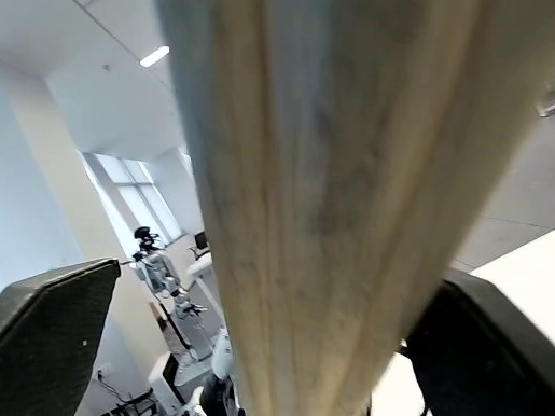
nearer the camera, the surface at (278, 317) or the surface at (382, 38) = surface at (382, 38)
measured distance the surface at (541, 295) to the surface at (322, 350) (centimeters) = 60.0
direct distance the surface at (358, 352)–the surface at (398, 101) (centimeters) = 5.3
